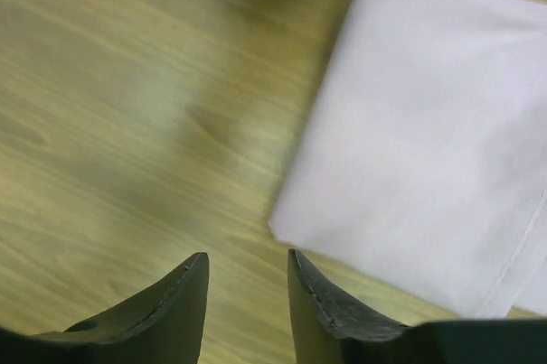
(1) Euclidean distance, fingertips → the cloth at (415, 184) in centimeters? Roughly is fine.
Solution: I'd put it at 14 cm.
